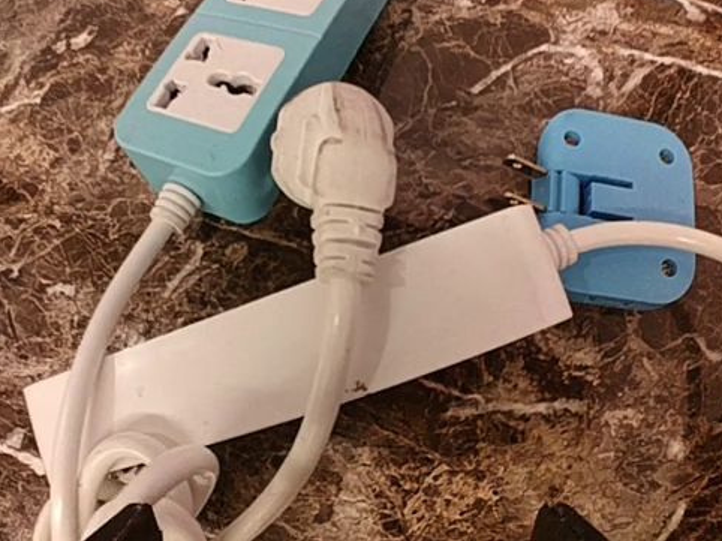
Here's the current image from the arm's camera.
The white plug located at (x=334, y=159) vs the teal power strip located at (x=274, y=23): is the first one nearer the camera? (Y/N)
Y
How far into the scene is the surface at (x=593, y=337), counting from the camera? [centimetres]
Maybe 16.0 cm.
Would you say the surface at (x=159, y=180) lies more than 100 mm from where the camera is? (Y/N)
Y
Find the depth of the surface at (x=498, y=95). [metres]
Roughly 0.183 m from the viewpoint.
